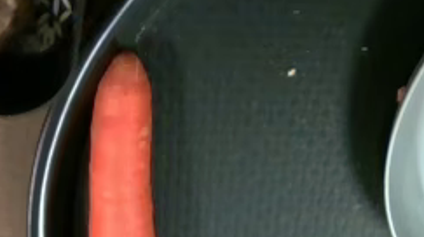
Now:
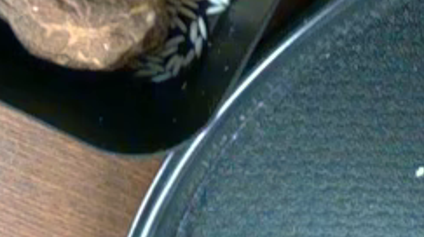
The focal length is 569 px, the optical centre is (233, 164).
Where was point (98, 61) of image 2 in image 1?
out of view
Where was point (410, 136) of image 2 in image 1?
[256, 41]
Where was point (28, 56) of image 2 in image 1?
out of view
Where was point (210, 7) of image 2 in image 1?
out of view
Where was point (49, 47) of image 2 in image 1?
out of view
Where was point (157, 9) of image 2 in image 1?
out of view
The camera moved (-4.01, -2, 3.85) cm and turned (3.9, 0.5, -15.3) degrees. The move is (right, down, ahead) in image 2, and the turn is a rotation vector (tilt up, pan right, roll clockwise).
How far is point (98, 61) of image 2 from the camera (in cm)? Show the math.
In image 1: out of view, so can't triangulate
Estimated depth ~ 16.1 cm
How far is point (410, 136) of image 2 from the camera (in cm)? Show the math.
In image 1: (256, 41)
Lens distortion: small
Corrected for the turn = (256, 41) rotated by (-3.9, -0.5, 15.3) degrees = (277, 90)
Parallax in x = 277 - 410 = -133 px
Pixels from centre = 277 - 233 = 44 px
Depth = (focal length * move right - pixels from centre * move ahead) / parallax = (569 * (-4.01) - 44 * 3.85) / (-133) = (-2281.69 - 169.4) / (-133) = -2451.09 / (-133) = 18.4 cm
